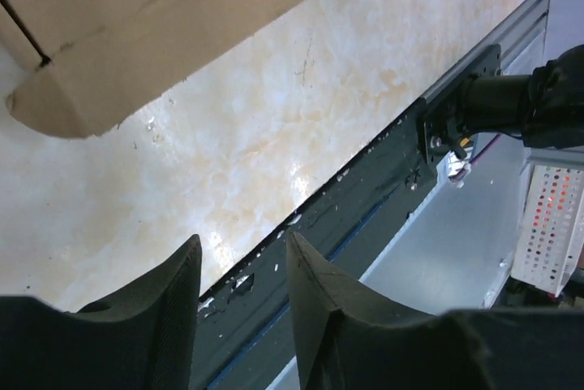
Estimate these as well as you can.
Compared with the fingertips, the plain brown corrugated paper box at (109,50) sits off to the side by 5 centimetres to the left.
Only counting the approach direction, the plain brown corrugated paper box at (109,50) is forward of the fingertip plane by 4 centimetres.
